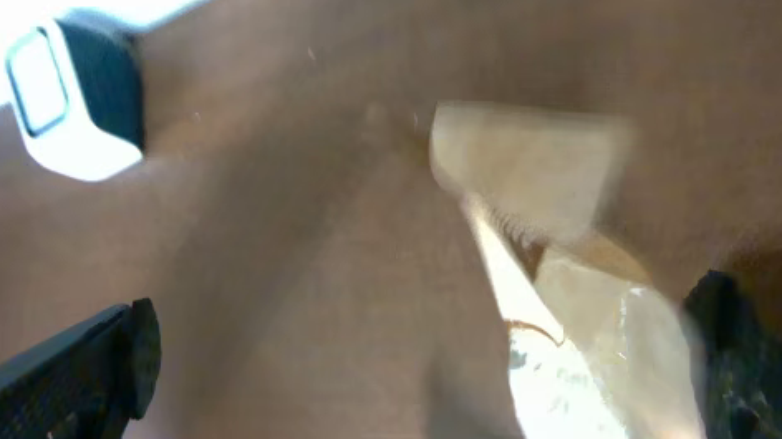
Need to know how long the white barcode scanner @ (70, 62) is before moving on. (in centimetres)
15
